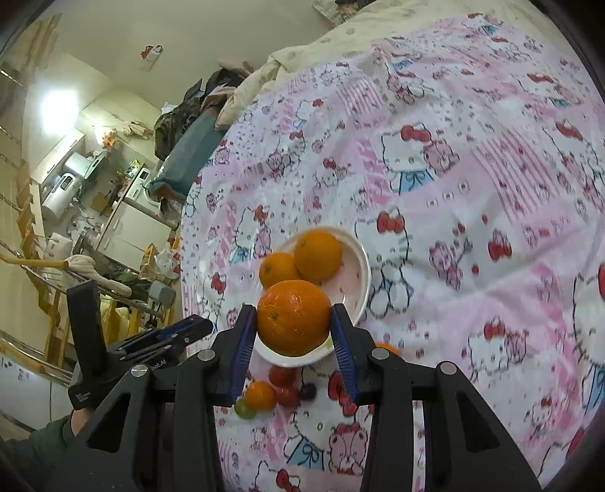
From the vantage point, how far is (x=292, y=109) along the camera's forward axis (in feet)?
1.804

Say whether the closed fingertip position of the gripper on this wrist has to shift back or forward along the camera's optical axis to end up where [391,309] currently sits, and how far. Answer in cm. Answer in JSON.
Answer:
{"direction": "forward", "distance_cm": 9.8}

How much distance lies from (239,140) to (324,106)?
0.291 m

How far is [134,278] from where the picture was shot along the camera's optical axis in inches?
77.60

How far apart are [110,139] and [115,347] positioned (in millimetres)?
3186

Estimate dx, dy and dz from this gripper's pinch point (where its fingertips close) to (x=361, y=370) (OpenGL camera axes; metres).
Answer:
(0.023, -0.005, 0.058)

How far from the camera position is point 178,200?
23.34 inches

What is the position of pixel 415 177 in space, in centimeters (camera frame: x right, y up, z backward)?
(16.2, 9.8, -26.8)

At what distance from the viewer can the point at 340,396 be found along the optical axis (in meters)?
0.221

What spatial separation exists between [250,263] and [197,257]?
0.227m

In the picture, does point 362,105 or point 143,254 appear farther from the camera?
point 143,254

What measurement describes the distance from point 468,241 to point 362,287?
12.9cm

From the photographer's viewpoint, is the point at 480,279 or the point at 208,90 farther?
the point at 208,90

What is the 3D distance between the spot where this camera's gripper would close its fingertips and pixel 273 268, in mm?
191

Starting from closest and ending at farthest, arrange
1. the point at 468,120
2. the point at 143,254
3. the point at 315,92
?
the point at 468,120
the point at 315,92
the point at 143,254

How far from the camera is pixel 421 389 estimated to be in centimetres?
6.1

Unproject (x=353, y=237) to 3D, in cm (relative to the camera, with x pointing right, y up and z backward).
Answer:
(7.6, 1.8, -28.5)

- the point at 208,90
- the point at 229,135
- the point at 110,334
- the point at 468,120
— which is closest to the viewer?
the point at 468,120

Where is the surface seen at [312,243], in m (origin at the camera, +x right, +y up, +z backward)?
(0.024, 0.010, -0.290)

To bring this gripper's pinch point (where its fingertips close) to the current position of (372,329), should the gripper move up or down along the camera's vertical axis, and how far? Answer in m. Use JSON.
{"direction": "down", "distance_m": 0.047}

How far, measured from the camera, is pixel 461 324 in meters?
0.174

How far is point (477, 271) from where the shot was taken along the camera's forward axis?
0.182m

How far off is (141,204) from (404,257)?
2.866 meters

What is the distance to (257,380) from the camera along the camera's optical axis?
302 mm

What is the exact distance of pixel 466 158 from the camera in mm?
205

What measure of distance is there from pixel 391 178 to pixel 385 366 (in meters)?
0.292

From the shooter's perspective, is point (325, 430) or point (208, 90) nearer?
point (325, 430)
